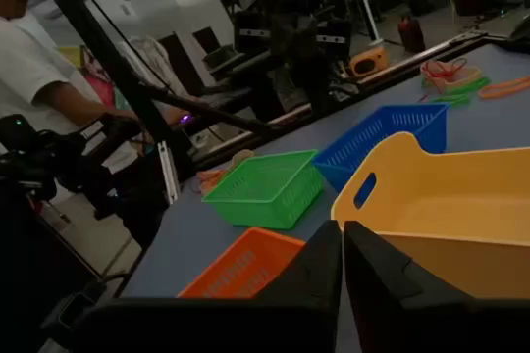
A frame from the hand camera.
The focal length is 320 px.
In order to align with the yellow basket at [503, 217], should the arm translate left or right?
Right.
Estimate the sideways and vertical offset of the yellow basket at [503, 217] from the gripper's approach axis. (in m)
0.151 metres to the right, then 0.070 metres down.
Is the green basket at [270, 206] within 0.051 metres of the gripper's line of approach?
No.
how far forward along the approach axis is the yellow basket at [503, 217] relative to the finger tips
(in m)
Around 0.145 metres.
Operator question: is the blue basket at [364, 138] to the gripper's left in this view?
No.
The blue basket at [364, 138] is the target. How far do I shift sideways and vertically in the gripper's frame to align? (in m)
0.061 metres to the right, then 0.051 metres down.
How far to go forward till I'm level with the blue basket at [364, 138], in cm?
Around 34.6 centimetres.
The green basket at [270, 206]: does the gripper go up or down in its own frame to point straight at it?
Down.
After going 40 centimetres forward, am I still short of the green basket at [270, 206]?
No.
